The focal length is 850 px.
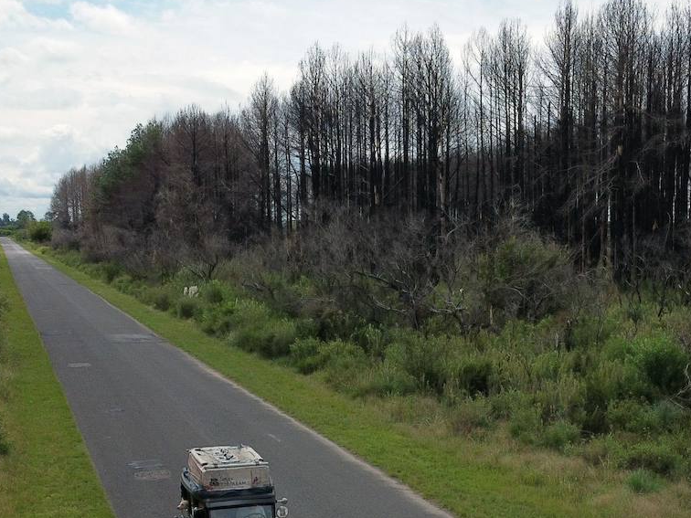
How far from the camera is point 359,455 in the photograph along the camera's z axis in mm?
15797

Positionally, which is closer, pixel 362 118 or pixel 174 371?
pixel 174 371

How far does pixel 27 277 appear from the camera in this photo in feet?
229

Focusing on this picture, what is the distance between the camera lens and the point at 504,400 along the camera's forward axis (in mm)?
18328

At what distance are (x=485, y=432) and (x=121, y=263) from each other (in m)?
56.0

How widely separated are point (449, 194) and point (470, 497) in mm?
46371

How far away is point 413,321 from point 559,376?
7.27 m

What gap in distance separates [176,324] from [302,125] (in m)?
28.4

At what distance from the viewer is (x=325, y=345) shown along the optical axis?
25752 mm

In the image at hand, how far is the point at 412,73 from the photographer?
55628 millimetres

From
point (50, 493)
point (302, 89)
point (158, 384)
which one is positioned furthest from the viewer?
point (302, 89)

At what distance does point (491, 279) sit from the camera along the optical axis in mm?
26078

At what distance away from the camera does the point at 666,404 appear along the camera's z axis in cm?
1689

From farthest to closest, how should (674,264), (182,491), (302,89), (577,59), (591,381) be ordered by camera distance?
(302,89) > (577,59) > (674,264) > (591,381) > (182,491)

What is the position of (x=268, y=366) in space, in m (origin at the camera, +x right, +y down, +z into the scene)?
(-2.36, 3.34, 26.38)

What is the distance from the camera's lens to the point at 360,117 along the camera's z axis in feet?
207

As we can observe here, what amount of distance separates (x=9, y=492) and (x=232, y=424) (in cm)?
573

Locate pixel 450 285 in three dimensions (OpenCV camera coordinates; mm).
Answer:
(3180, 805, 25482)

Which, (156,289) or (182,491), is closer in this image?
(182,491)

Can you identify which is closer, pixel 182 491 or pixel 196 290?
pixel 182 491

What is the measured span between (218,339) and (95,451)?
54.3 feet

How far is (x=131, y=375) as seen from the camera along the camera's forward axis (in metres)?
25.2

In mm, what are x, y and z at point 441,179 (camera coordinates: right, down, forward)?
(6569, -5432, 57847)
